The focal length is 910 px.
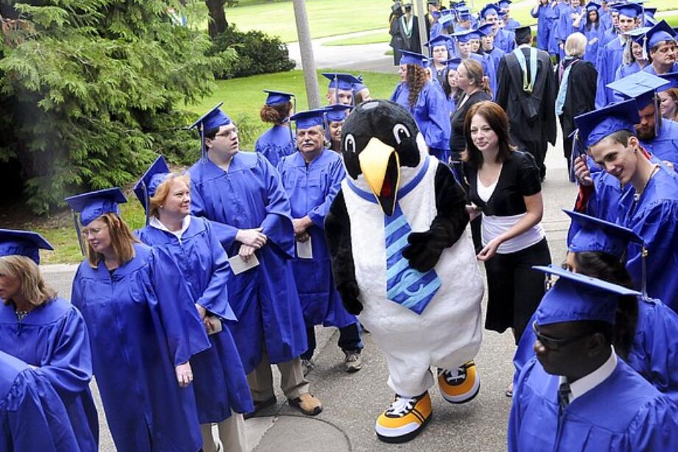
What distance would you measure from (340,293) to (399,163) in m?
0.88

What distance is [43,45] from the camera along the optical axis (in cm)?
1257

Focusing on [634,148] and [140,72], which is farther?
[140,72]

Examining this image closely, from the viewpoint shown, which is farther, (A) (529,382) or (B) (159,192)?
(B) (159,192)

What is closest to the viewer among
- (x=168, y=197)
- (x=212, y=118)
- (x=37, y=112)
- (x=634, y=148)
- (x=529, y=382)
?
(x=529, y=382)

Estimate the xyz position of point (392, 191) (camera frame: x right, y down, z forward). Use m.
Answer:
(0.31, -0.20, 5.33)

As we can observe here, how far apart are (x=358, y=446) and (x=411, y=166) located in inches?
71.4

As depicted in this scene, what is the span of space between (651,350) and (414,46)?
20951 millimetres

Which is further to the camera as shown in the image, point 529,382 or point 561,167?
point 561,167

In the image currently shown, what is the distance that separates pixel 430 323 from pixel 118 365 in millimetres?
1858

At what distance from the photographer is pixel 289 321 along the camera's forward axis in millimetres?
6232

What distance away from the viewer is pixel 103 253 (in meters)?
4.66

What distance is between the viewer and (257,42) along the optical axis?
29.4 m

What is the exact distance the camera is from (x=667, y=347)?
3194 millimetres

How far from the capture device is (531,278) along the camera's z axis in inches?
223

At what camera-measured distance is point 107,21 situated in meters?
14.3

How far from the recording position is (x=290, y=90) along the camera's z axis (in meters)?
23.8

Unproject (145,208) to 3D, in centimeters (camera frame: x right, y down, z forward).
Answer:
(-114, -10, 539)

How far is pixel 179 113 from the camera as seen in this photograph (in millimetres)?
15555

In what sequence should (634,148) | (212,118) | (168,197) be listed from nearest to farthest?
1. (634,148)
2. (168,197)
3. (212,118)

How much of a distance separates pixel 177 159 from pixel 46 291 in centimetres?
1108

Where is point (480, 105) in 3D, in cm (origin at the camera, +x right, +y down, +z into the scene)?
(87, -74, 560)

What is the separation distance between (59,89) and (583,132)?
31.2 ft
